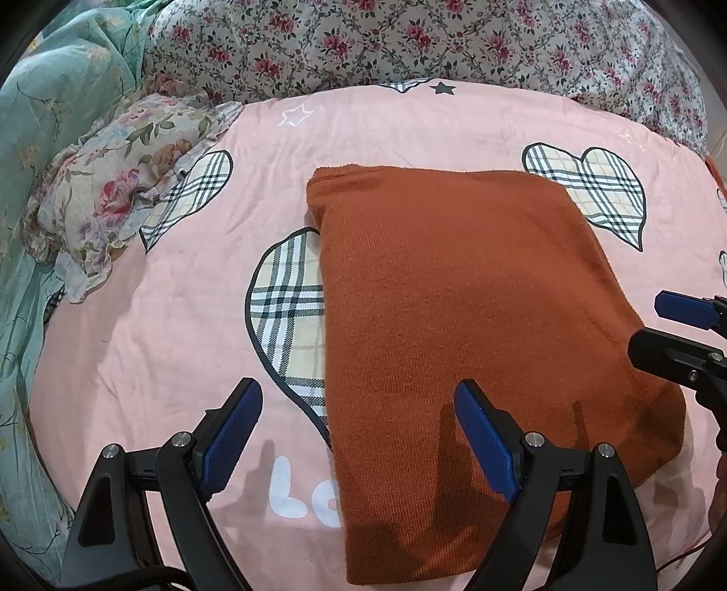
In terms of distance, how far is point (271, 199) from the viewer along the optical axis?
0.962ft

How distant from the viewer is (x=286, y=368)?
0.192 meters

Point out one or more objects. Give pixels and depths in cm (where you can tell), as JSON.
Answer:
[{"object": "floral quilt", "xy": [409, 46]}, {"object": "small floral pillow", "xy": [113, 181]}, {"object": "teal bedcover", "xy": [49, 100]}, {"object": "rust-orange knit garment", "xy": [477, 328], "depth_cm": 14.9}, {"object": "pink bedsheet", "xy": [172, 328], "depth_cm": 22.5}]

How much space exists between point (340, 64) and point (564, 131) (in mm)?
397

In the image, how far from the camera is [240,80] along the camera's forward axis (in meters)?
0.386

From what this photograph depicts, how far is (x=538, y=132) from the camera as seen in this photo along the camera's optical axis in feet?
0.926

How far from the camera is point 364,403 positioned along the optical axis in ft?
0.457

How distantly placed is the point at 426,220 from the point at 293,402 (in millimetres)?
158

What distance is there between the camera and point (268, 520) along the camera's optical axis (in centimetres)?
13.4

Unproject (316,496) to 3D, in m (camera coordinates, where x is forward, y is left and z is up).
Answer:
(0.142, 0.026, -0.120)

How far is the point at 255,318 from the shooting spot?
0.717 feet

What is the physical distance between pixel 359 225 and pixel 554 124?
1.218ft

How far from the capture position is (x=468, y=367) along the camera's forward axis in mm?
140

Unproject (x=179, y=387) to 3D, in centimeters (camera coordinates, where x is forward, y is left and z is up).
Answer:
(19.2, 15.1, -7.1)

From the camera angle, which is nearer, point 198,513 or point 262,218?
point 198,513

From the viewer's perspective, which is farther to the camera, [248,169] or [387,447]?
[248,169]

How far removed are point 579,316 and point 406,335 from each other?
11.9cm

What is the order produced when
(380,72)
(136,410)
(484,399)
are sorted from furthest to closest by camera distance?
(380,72) → (136,410) → (484,399)
